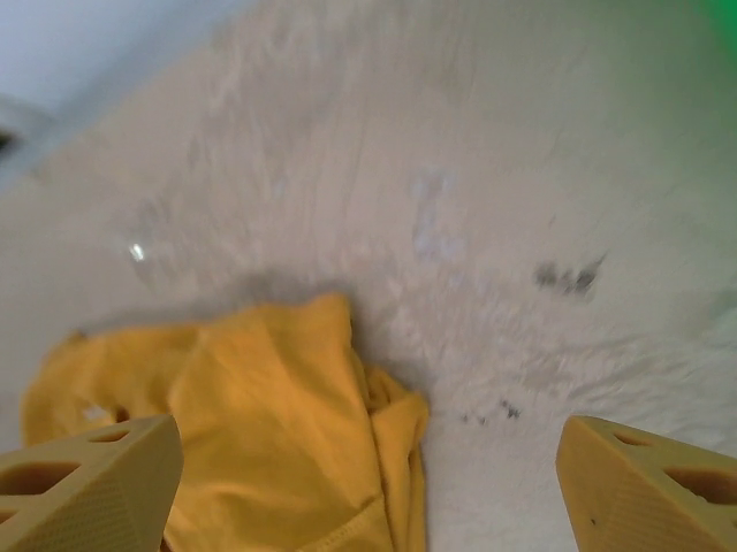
1. Please estimate how far the spot at pixel [21, 346] lies from the spot at pixel [517, 217]. Answer in centimetres. A rough figure will do.
around 52cm
2. Depth order question: does the spot at pixel [533, 455] come after the spot at pixel [21, 346] going away from the camera? Reply YES or NO.
NO
3. From where this photo was taken, how far away is the spot at pixel [204, 71] in centimetres? A rough figure will do.
around 37cm
4. Compute the norm of the vector from the spot at pixel [533, 455] to the spot at pixel [699, 114]. Answer in centimetres. A rough figure will do.
around 18cm
5. If I'm looking through this camera, how far away is the spot at pixel [243, 450] in centimetres? A rough figure will do.
around 25cm
6. Is distance camera to the spot at pixel [517, 217] smaller than 10cm? Reply YES or NO.
NO
7. What's the depth of the spot at pixel [546, 240] in this frame in centimetres? A rough figure will do.
around 23cm
